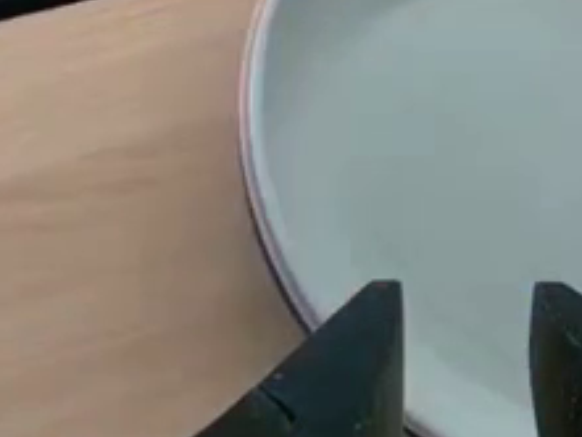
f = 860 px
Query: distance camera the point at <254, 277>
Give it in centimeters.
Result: Maybe 25.4 cm.
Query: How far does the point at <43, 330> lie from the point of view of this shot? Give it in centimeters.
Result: The point at <43, 330> sits about 24.2 cm away.
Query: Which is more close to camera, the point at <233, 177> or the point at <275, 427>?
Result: Pretty sure it's the point at <275, 427>.
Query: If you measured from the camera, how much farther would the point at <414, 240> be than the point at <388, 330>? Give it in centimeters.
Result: by 15.3 cm
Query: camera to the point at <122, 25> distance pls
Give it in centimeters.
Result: Looks like 27.1 cm.
